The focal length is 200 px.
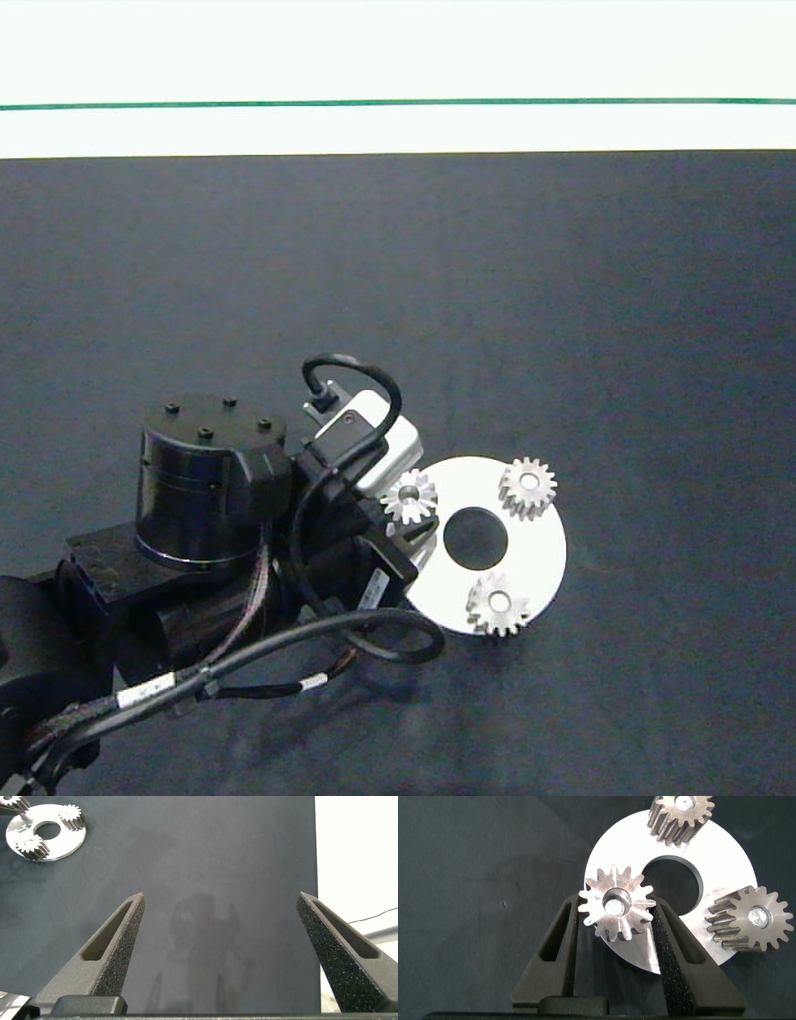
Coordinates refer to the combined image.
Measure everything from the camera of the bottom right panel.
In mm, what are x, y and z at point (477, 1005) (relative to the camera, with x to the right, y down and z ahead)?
(-88, 72, 147)

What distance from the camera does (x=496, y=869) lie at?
170 mm

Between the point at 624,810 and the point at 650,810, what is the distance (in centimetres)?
2.9

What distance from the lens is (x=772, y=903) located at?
132 millimetres

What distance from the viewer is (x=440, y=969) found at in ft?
0.500

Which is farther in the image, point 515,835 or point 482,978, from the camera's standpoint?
point 515,835

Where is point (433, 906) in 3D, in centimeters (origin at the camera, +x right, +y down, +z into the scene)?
(-13.3, -0.1, 16.3)

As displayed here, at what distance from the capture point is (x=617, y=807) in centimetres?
18.8

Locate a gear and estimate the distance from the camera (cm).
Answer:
(616, 903), 11.9 cm

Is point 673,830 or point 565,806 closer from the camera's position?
point 673,830

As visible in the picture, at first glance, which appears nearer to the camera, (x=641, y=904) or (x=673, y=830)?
(x=641, y=904)

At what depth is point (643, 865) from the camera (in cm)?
16.6

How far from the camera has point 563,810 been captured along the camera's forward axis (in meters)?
0.185

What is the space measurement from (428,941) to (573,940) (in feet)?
0.460

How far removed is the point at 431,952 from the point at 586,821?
0.166 meters

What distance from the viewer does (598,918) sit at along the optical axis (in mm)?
103

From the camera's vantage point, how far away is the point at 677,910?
0.541 feet

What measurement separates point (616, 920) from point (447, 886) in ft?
0.494
